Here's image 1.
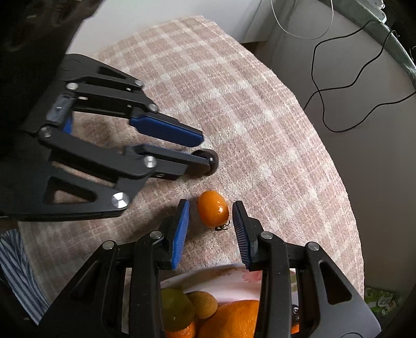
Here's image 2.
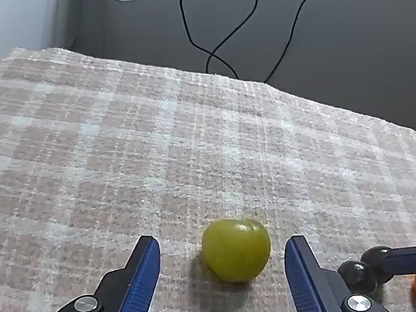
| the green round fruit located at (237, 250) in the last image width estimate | 35 millimetres |
